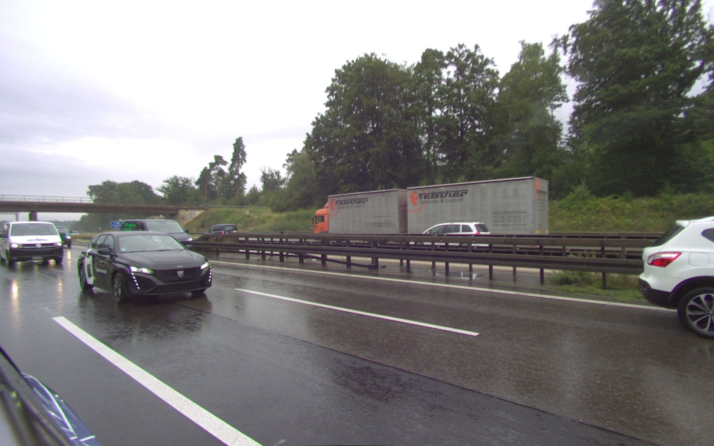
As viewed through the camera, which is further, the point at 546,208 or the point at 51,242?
the point at 546,208

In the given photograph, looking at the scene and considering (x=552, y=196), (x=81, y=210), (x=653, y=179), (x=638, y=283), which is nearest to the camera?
(x=638, y=283)

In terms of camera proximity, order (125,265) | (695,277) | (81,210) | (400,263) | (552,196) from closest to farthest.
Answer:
(695,277), (125,265), (400,263), (552,196), (81,210)

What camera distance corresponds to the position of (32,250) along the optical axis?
16069 millimetres

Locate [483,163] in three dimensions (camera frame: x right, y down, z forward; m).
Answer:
(18.00, -7.73, 50.59)

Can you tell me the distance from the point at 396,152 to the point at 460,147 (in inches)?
346

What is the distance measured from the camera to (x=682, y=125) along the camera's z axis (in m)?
31.6

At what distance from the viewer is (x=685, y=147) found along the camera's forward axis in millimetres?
36883

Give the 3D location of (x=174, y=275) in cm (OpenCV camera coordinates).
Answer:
(-373, 110, 781)

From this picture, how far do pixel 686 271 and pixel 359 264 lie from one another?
30.7 feet

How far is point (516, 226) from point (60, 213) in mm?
79247

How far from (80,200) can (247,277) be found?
74.0m

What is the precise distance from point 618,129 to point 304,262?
110 feet

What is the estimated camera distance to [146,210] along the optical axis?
77945 mm

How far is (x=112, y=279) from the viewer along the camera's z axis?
755 centimetres

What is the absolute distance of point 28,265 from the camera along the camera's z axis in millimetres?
15956

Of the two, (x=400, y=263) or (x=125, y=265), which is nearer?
(x=125, y=265)

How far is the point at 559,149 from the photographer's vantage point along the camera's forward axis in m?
39.8

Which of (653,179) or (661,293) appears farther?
(653,179)

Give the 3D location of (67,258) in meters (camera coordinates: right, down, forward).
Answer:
(-15.80, 1.99, 20.61)

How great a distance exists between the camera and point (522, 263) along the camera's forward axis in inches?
367

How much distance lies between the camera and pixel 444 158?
58334 mm

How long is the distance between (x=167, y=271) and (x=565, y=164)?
143 feet
